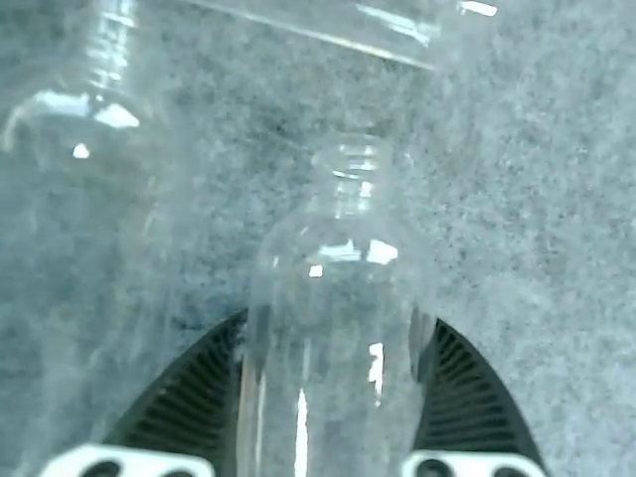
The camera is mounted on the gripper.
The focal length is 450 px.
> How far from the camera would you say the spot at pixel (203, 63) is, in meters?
~0.126 m.
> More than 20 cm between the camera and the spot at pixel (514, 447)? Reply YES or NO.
NO.
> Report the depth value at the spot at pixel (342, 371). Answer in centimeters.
~11.9 cm.
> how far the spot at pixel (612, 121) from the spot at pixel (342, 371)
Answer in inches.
~4.9 in.
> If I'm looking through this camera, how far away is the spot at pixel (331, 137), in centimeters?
~13.3 cm.
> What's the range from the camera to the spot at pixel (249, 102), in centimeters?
~12.8 cm.
